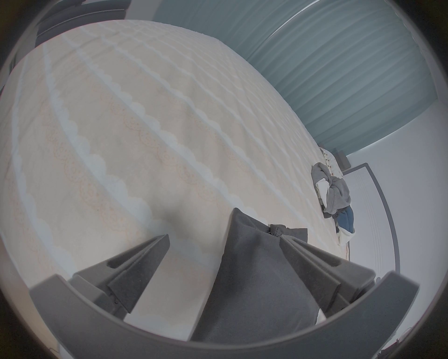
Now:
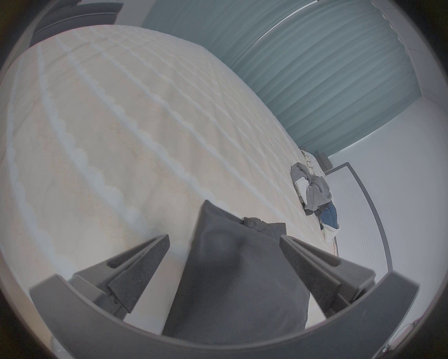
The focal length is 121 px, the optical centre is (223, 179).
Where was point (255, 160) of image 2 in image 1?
[280, 162]
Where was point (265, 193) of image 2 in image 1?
[289, 197]
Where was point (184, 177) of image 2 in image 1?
[213, 183]
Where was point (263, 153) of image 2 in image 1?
[286, 153]
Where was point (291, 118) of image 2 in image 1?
[309, 115]
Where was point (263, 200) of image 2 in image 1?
[287, 204]
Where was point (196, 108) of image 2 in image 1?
[220, 105]
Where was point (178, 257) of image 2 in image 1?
[207, 269]
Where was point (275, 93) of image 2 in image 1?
[293, 87]
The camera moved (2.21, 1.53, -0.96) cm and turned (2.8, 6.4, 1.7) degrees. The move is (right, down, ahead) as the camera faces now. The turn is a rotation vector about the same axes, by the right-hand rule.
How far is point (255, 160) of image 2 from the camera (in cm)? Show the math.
In image 1: (280, 162)
Lens distortion: small
With the camera's turn undone = (280, 162) rotated by (-2.8, -6.4, -1.7) degrees = (264, 167)
Disparity in x = 264 - 255 = 9 px, too small to triangulate
Depth by eye ≈ 29.8 cm
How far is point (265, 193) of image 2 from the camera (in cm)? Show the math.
In image 1: (289, 197)
Lens distortion: too large to triangulate
Depth by eye ≈ 26.4 cm
